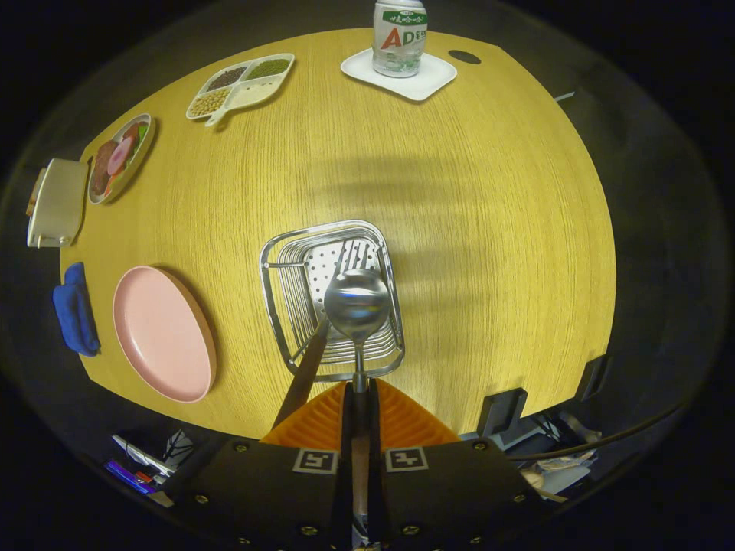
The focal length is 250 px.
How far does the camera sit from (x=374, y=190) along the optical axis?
234mm

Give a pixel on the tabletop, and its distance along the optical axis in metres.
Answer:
(479, 229), 0.228 metres

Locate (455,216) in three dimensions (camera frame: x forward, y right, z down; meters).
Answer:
(0.229, 0.086, -0.066)

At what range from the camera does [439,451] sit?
0.058 meters

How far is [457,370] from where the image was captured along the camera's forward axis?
237mm

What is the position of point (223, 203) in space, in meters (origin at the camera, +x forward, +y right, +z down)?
(0.246, -0.165, -0.097)

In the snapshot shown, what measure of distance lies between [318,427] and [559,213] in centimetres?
31.6

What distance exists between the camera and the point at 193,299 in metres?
0.240

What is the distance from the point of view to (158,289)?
9.61 inches

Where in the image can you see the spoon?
(357,304)

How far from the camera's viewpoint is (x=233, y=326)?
0.254 metres

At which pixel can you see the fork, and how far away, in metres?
(351,256), 0.233 metres

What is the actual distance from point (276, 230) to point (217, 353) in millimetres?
187

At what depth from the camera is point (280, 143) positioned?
237 mm

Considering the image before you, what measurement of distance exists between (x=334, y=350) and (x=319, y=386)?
5.9 cm

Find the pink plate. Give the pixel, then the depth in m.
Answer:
(161, 333), 0.252 m

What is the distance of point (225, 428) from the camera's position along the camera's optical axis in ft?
0.881

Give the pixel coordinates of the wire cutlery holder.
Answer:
[280, 306]

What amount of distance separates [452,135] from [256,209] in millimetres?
233
